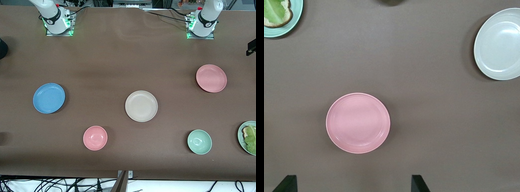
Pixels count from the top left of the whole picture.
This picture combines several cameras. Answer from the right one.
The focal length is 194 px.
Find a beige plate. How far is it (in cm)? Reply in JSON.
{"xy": [501, 44], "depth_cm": 55.7}
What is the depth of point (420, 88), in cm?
59.7
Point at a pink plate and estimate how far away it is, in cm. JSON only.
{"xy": [358, 123], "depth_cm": 62.1}
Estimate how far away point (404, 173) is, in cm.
67.0
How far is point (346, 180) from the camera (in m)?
0.68
